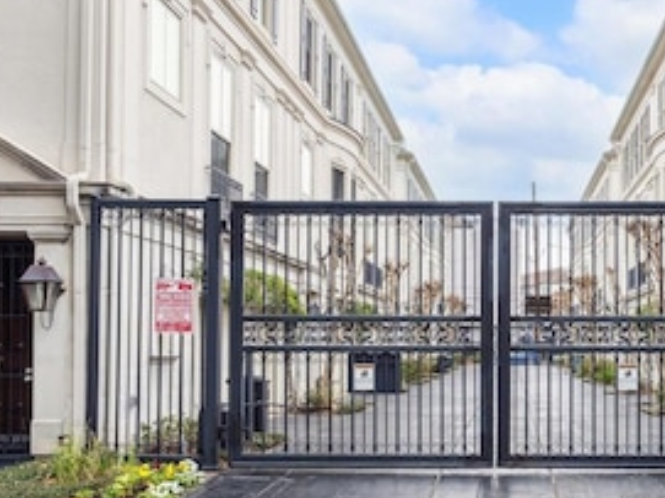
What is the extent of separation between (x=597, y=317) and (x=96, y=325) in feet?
17.5

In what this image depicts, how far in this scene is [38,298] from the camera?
33.6ft

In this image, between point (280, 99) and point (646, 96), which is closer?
point (280, 99)

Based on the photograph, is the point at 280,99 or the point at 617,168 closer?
the point at 280,99

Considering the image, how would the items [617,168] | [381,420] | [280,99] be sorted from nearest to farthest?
[381,420] → [280,99] → [617,168]

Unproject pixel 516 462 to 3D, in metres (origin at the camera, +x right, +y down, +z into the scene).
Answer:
(1.94, 2.25, 9.24)

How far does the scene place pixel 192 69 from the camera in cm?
1328

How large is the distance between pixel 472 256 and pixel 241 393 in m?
2.85

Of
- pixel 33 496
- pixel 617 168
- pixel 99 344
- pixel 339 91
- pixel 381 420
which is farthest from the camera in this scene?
pixel 617 168

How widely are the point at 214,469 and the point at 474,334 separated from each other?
9.99ft

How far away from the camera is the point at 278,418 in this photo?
45.8 ft

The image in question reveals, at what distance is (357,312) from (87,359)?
290 centimetres

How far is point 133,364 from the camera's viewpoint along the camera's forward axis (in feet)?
36.7

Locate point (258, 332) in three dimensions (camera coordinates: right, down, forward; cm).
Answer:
(-74, 89, 984)

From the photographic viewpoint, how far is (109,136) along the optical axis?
419 inches

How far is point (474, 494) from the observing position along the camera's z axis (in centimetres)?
823

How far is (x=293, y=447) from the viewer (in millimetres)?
11042

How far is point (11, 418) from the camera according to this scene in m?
11.9

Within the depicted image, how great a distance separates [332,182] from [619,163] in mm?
17645

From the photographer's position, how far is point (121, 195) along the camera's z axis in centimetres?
1062

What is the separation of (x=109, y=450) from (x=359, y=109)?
69.3 feet

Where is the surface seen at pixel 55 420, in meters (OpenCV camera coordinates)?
(-2.94, 1.87, 10.45)
